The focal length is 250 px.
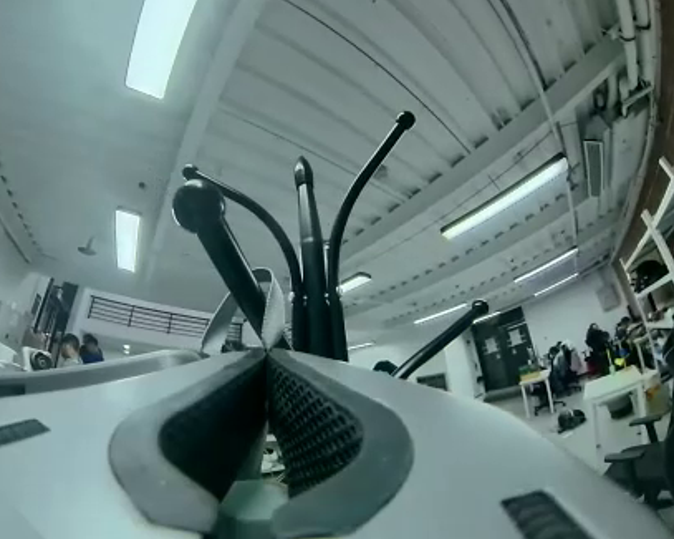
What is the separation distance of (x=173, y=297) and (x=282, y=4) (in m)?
4.563

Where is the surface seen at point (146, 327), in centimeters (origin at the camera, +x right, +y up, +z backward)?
(-550.0, -196.2, -605.3)

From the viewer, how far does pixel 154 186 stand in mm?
1649

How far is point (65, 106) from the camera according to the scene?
78.6 centimetres

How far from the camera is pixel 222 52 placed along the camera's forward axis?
77.6 centimetres

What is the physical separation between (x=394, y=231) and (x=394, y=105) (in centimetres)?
127.6

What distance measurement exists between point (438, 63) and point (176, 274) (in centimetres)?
383.3

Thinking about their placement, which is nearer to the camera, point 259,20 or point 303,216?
point 303,216

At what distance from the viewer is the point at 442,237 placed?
317.2 centimetres

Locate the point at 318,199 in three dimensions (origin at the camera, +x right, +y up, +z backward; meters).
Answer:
(-0.149, 0.619, -2.189)

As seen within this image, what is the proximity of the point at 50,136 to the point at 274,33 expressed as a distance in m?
1.851

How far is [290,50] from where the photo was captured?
1.002 meters

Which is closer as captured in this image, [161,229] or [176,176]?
[176,176]

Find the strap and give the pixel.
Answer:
(274, 307)

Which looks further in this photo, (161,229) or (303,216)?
(161,229)

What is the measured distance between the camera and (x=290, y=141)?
1.561 meters

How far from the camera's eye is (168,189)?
1461 mm

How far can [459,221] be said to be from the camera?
2.191m
